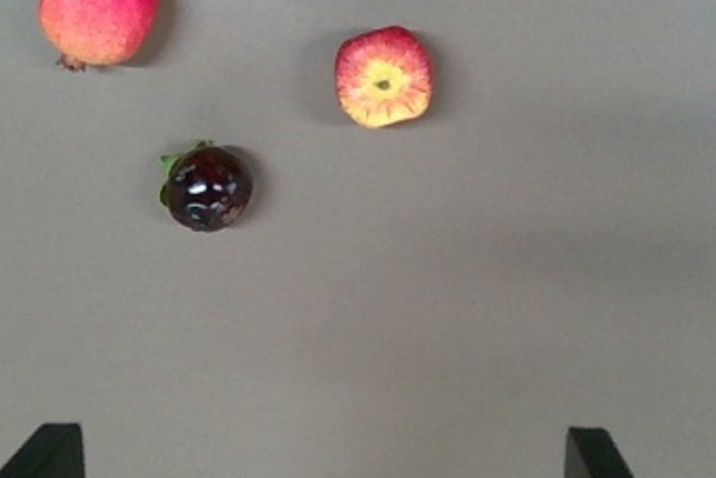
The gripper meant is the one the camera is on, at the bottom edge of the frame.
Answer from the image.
Q: Is the small red apple found on the right side of the jaws from the camera's view? (yes/no)
A: Yes.
Q: Please estimate how far the small red apple lies ahead of the gripper tips along its pointing axis.
A: About 14.6 in.
